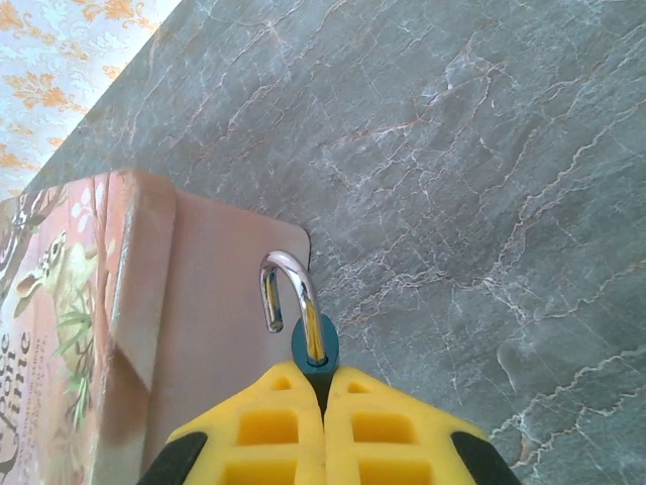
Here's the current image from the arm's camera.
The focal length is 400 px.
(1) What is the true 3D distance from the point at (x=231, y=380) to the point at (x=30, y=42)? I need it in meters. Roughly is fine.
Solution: 0.40
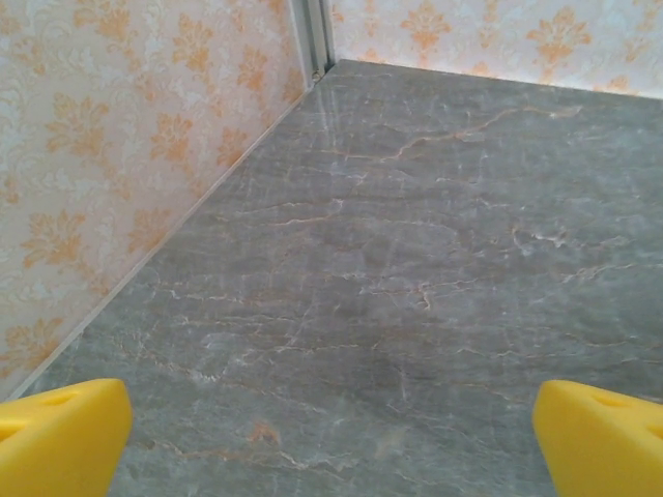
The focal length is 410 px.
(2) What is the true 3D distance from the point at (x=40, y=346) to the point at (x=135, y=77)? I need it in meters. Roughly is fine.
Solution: 0.25
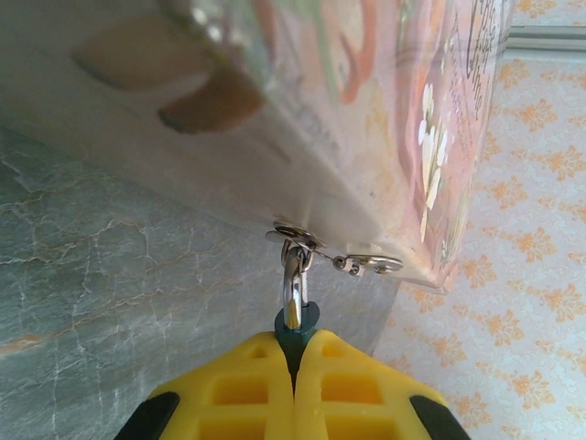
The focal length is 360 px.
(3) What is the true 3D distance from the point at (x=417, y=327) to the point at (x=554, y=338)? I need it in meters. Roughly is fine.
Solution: 0.20
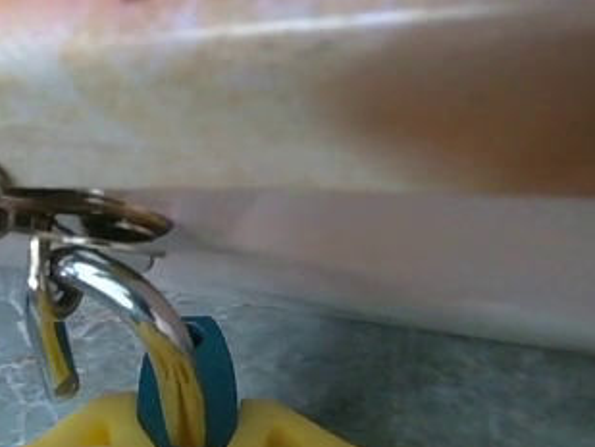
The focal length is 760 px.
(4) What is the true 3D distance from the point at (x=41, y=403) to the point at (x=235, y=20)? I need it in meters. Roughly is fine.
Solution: 0.11
